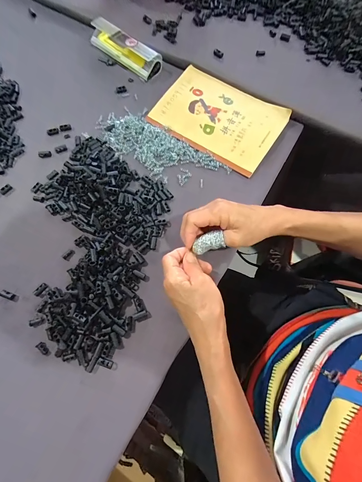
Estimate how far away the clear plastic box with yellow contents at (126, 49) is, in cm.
45.5
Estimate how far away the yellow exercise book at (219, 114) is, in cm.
41.5
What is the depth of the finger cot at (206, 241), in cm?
31.2
